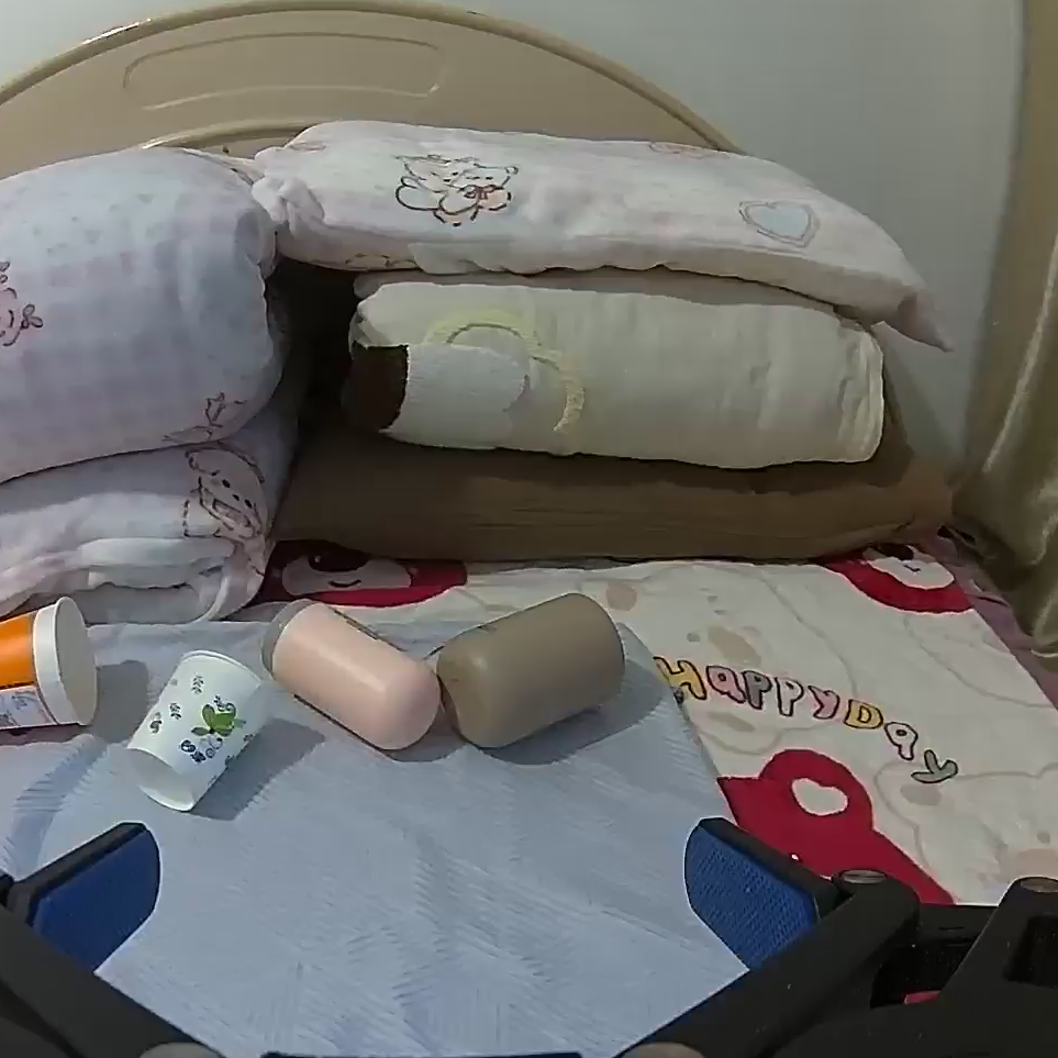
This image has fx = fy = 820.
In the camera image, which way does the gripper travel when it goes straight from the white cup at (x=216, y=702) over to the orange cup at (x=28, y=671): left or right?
left
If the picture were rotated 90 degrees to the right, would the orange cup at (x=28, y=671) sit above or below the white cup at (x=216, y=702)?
above
